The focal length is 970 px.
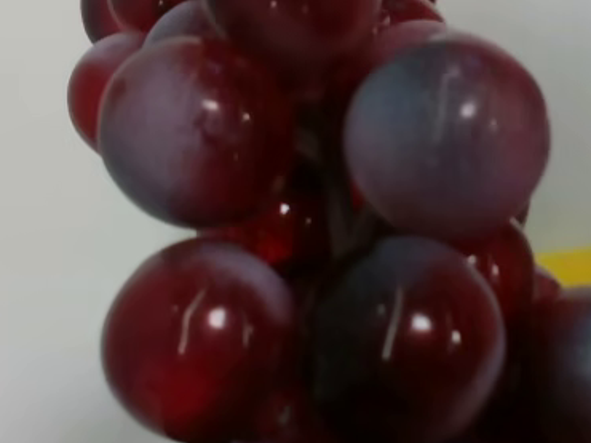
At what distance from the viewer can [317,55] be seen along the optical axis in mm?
99

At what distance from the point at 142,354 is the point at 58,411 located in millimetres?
305

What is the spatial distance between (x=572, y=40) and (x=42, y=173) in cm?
21.4

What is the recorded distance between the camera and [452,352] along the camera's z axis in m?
0.087

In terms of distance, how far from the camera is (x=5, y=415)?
383mm

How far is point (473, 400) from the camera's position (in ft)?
0.292

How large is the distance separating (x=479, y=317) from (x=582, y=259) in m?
0.263

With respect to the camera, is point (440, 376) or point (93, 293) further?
point (93, 293)

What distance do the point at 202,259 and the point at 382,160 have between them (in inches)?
0.83

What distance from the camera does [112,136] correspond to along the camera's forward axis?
9.8cm

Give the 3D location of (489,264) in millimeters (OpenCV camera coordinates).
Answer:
(21, 5, 103)

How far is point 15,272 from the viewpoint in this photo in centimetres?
38.9

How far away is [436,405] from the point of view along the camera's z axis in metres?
0.087

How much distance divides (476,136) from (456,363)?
0.021 meters

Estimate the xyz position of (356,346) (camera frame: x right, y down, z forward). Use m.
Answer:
(0.006, 0.012, 0.089)

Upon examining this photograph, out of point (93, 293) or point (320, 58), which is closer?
point (320, 58)

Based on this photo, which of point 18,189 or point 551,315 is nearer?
point 551,315

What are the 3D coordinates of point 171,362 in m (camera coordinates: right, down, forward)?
(-0.012, 0.013, 0.092)

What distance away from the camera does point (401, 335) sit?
0.287ft

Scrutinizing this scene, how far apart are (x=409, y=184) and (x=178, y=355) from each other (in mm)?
27

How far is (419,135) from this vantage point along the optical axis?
0.089 meters
